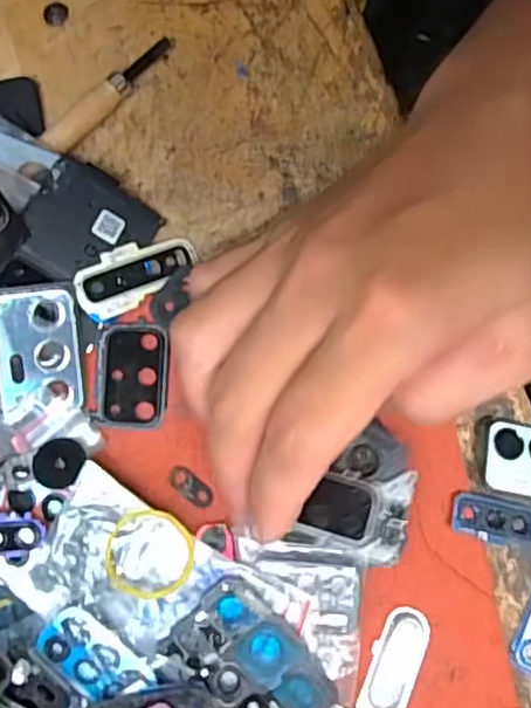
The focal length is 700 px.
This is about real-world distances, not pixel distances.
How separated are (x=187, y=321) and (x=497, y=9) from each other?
0.15 meters

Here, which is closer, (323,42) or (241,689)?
(241,689)

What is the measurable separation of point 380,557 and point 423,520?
0.091 feet

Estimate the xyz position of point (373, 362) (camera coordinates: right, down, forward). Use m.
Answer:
(0.028, 0.002, 0.191)

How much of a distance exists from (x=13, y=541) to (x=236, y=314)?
0.353 ft

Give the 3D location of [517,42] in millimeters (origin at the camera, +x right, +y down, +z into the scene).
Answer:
(78, -99, 225)

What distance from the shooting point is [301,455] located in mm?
198

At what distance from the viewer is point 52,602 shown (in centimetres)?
22.8

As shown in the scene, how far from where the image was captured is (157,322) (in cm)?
25.8

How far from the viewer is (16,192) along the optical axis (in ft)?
0.81

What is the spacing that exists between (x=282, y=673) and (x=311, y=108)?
0.20m

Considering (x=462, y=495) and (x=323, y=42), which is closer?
(x=462, y=495)

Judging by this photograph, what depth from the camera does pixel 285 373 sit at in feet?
0.65

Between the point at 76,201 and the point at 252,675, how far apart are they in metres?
0.17

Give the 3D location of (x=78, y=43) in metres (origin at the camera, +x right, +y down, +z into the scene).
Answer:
(-0.077, -0.128, 0.276)

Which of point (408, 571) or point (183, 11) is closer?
point (408, 571)

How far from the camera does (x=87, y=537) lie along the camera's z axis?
0.744 ft

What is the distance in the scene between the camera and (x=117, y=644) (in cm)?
22.7

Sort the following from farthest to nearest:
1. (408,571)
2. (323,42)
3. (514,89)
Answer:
(323,42)
(408,571)
(514,89)

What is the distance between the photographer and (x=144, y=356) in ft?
0.84

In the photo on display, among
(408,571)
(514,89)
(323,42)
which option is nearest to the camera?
(514,89)

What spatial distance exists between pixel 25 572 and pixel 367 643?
116 millimetres

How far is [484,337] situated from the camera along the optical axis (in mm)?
202
